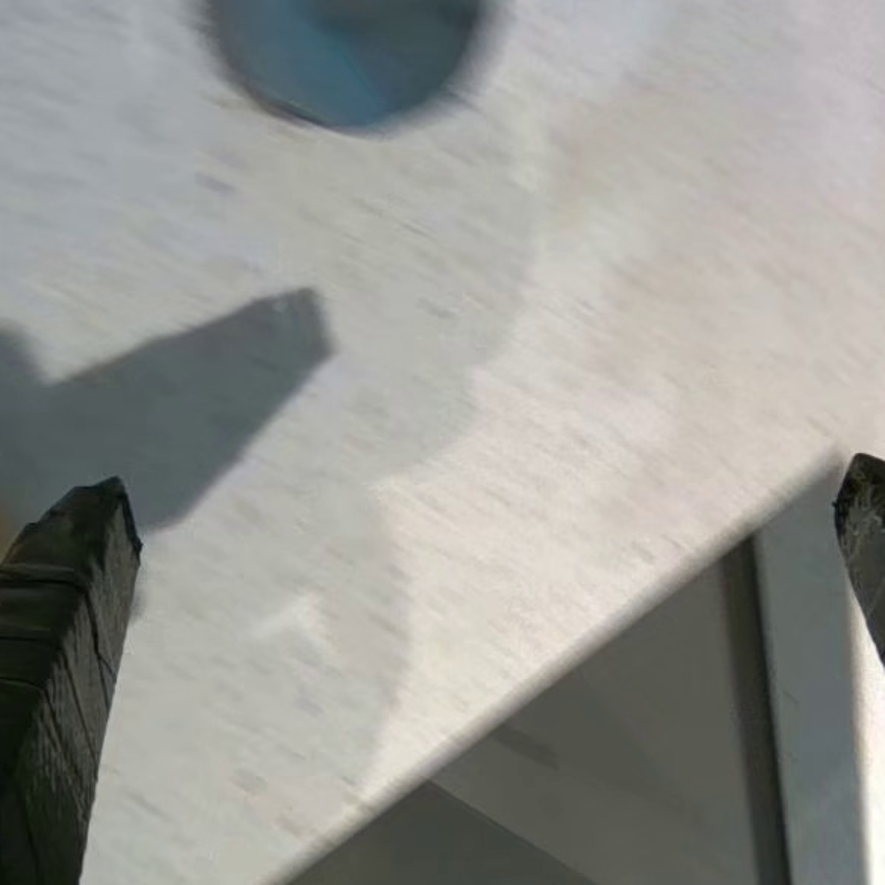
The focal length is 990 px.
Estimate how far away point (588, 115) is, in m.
0.215
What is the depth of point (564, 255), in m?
0.221
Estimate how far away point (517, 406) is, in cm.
22.3
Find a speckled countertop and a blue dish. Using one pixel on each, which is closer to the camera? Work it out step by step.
Speckled countertop: pixel (482, 302), depth: about 21.0 cm
Blue dish: pixel (343, 55), depth: about 16.7 cm
Depths: 16.7 < 21.0
Answer: blue dish
